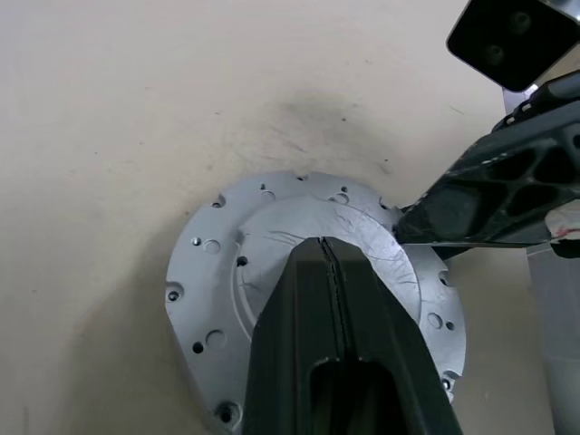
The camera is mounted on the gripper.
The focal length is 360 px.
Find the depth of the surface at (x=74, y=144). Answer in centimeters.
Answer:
14.3
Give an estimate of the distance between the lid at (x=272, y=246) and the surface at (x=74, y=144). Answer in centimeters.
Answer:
9.7
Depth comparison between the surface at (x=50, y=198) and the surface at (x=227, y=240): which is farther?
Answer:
surface at (x=50, y=198)
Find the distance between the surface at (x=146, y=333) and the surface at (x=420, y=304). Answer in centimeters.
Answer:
8.7
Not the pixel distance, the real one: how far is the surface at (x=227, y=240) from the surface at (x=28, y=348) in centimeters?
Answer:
6.8
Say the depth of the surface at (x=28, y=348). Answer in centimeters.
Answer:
10.5
